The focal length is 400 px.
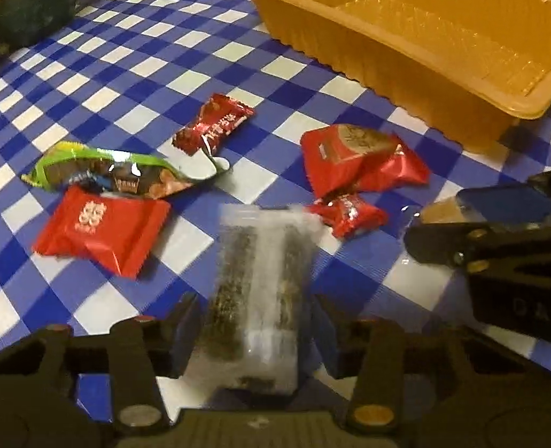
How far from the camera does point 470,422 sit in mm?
56

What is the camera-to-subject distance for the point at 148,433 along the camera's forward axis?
0.191ft

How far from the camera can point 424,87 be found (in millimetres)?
216

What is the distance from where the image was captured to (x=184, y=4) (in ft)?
1.33

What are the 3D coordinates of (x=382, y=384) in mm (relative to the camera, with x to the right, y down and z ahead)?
(21, 31, 71)

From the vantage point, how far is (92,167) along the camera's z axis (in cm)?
21.2

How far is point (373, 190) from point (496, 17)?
244 mm

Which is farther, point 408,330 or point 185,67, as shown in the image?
point 185,67

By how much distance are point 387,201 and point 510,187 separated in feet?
0.23

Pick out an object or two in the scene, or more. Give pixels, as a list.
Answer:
- clear pack [260,293]

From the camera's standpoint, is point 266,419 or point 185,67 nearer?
point 266,419

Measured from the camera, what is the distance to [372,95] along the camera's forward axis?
27.2cm

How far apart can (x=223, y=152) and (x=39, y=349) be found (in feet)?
0.61

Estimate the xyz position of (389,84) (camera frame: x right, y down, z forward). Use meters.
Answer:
(0.076, -0.092, 0.246)

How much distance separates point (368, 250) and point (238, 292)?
7.2 centimetres

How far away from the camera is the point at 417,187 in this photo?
0.22 metres

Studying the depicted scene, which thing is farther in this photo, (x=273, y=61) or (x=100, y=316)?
(x=273, y=61)

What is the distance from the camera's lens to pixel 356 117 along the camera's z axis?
0.851 feet
